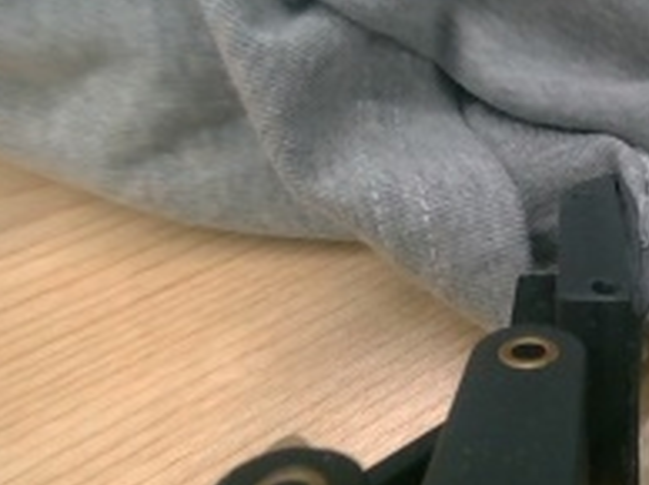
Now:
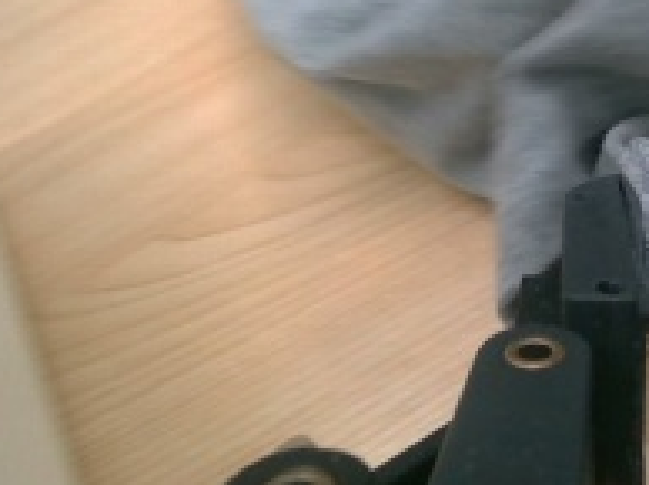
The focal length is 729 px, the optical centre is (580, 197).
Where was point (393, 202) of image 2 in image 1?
[55, 257]
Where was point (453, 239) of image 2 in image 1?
[135, 317]
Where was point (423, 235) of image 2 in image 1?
[90, 311]
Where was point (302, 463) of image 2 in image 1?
on the gripper
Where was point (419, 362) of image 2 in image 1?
out of view
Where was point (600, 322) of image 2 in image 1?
on the gripper
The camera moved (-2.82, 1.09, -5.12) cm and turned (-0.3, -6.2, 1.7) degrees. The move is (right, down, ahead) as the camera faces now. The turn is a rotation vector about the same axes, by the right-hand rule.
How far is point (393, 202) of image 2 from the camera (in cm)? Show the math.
In image 1: (55, 257)
Lens distortion: small
With the camera's turn undone = (55, 257) rotated by (0.3, 6.2, -1.7) degrees = (168, 263)
Shift in x = 168 − 393 = -225 px
Pixels from centre = 168 − 580 = -412 px
Depth = (focal length × move right − pixels from centre × move ahead) / shift = (729 × (-2.82) − (-412) × (-5.12)) / (-225) = (-2055.78 − 2109.44) / (-225) = -4165.22 / (-225) = 18.5 cm
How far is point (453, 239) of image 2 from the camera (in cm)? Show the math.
In image 1: (135, 317)
Lens distortion: small
With the camera's turn undone = (135, 317) rotated by (0.3, 6.2, -1.7) degrees = (241, 318)
Shift in x = 241 − 453 = -212 px
Pixels from centre = 241 − 580 = -339 px
Depth = (focal length × move right − pixels from centre × move ahead) / shift = (729 × (-2.82) − (-339) × (-5.12)) / (-212) = (-2055.78 − 1735.68) / (-212) = -3791.46 / (-212) = 17.9 cm
